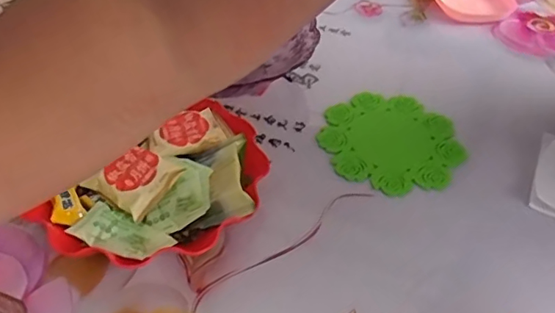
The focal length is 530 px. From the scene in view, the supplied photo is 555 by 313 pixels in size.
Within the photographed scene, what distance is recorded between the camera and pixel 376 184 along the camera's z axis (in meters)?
0.594

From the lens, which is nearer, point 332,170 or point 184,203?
point 184,203

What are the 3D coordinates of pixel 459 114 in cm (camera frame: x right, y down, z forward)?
(37.0, -8.6, 108.6)

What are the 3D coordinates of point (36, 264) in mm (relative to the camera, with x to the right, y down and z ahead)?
(-217, 97, 479)

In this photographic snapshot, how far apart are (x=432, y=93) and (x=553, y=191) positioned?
0.498 meters

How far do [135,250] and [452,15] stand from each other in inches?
26.48

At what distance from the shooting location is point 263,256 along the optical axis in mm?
518

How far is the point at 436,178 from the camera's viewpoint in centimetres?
60.3

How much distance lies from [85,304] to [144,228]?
0.083m

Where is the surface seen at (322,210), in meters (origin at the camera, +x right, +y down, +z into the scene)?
(0.047, 0.057, 0.560)

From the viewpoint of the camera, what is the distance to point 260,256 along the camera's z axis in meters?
0.518

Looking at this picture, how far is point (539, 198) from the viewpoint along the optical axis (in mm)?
577

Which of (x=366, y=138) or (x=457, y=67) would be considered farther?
(x=457, y=67)

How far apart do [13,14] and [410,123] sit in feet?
1.672

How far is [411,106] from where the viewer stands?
0.688 m

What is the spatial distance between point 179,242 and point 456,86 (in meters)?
0.748

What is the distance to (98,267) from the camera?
1.758 feet

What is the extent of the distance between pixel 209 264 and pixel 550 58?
2.070 ft

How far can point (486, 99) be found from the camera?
42.95 inches

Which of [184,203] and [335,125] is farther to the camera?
[335,125]

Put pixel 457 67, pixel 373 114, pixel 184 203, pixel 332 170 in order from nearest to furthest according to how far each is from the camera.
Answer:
1. pixel 184 203
2. pixel 332 170
3. pixel 373 114
4. pixel 457 67

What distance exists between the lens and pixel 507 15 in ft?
2.884

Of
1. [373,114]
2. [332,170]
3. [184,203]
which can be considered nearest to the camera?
[184,203]
